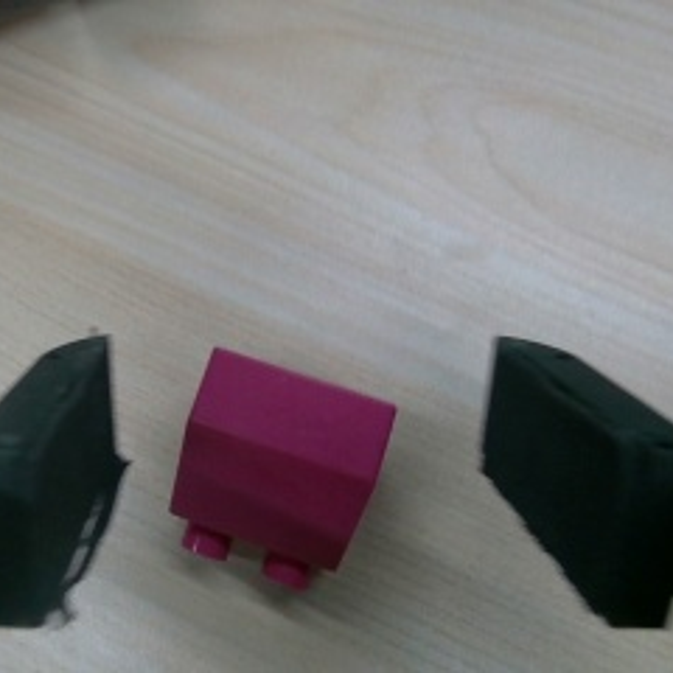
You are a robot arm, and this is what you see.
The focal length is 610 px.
Across, is the magenta brick bigger than 20 mm? Write 1 for yes and 0 for no.
1
Which has the larger depth value, the table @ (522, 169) or the magenta brick?
the table
